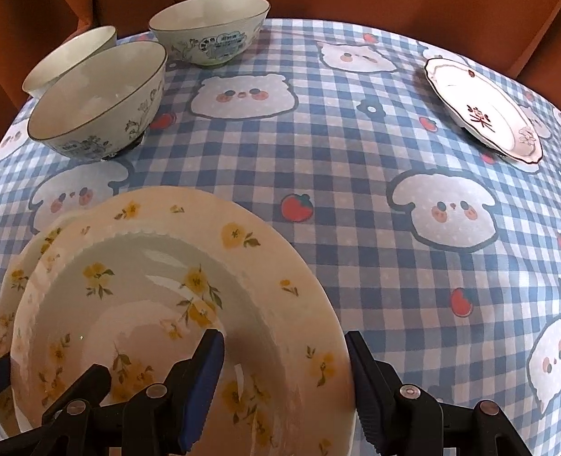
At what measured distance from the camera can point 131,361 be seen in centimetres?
12.2

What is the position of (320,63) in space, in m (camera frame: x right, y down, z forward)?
(0.046, -0.194, 0.286)

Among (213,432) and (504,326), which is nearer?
(213,432)

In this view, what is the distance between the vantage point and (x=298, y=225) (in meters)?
0.191

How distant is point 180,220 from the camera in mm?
124

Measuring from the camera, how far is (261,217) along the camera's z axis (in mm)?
192

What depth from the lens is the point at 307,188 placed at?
0.205m

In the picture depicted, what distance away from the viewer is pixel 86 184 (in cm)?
20.2

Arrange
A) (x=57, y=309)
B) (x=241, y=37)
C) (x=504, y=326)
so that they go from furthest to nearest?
1. (x=241, y=37)
2. (x=504, y=326)
3. (x=57, y=309)

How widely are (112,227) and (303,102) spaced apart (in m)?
0.201

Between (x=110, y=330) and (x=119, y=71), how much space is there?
0.217m

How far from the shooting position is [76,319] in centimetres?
12.8

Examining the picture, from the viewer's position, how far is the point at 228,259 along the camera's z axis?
0.372 feet

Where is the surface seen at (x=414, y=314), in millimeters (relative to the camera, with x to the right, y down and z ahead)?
(91, 56, 167)

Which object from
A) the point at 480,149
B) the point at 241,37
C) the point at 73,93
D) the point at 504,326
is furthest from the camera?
the point at 480,149

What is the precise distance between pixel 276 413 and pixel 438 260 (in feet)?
0.522

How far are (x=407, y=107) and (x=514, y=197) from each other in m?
0.151

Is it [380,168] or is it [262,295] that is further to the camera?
[380,168]

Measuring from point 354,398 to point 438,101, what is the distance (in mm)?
333

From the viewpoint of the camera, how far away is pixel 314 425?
7.9 cm

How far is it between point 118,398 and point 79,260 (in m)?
0.079

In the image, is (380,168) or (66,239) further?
(380,168)

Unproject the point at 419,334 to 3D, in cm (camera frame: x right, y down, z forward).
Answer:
(9.3, 6.8, 16.1)
